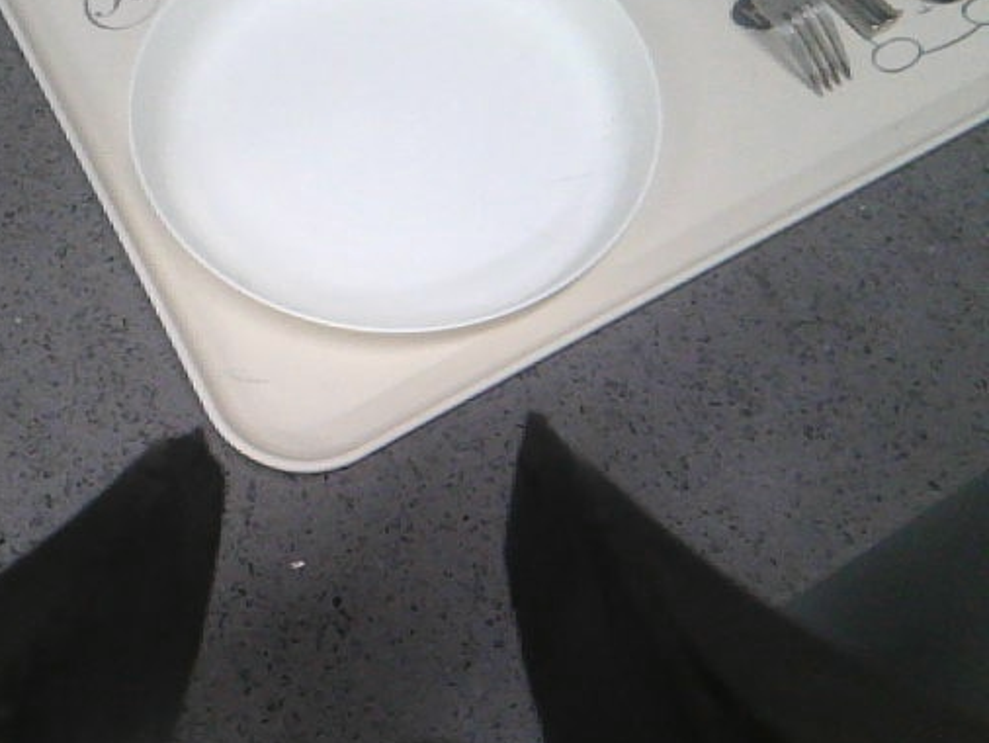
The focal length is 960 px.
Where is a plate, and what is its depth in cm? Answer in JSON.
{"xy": [395, 100], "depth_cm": 35.6}
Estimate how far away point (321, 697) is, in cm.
26.6
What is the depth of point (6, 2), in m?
0.37
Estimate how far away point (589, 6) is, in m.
0.36
